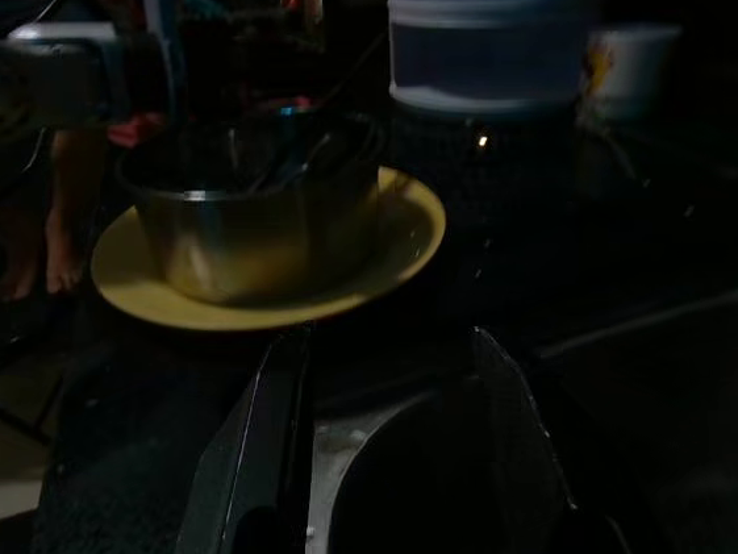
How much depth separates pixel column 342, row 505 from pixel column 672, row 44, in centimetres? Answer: Approximately 27.4cm
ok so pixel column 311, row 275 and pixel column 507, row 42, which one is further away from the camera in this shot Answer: Pixel column 507, row 42
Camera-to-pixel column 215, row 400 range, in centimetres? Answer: Approximately 23.2cm
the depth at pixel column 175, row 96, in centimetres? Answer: Approximately 31.6cm
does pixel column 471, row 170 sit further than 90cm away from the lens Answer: No
